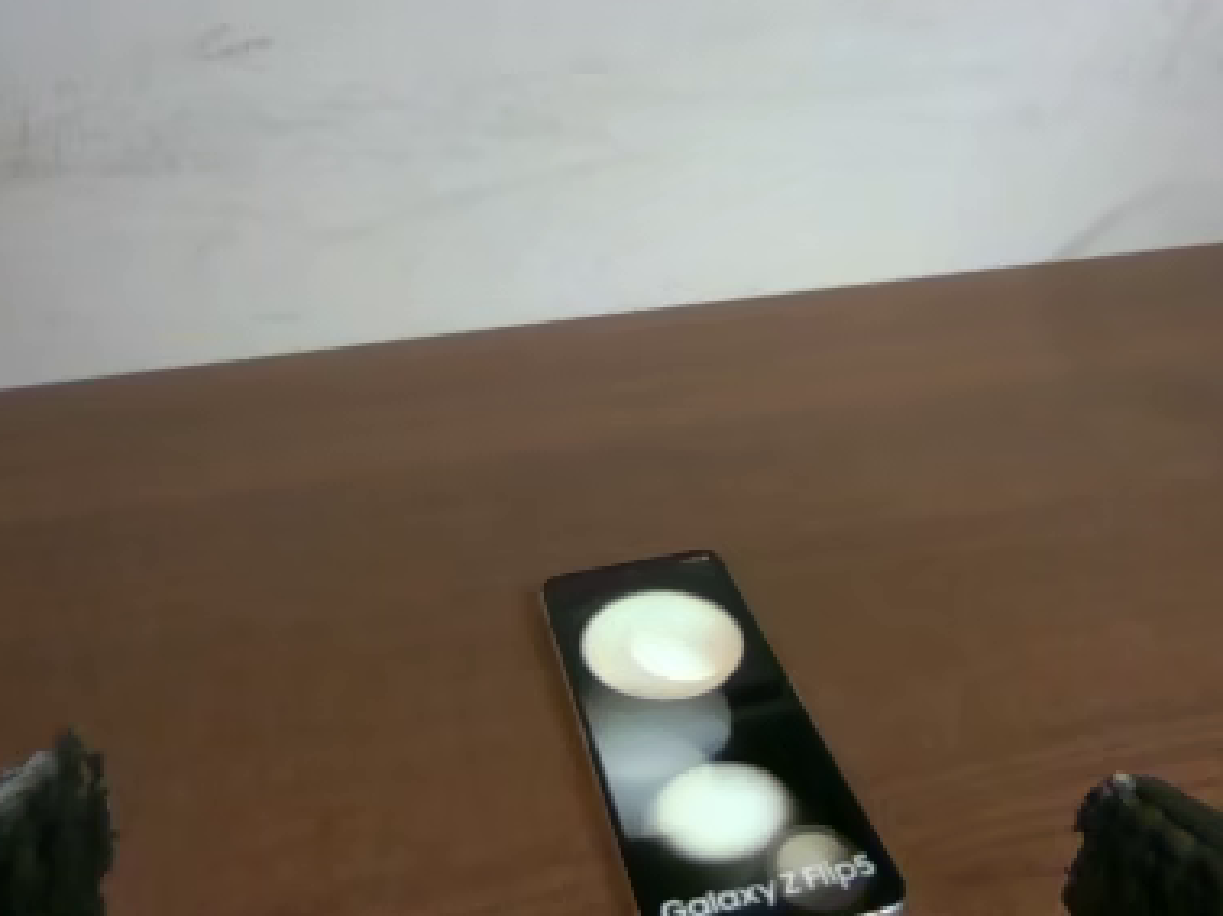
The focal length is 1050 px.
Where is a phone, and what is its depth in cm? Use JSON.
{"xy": [758, 865], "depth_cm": 28.6}
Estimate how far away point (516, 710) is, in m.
0.35
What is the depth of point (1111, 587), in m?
0.39
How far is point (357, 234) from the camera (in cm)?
58.5
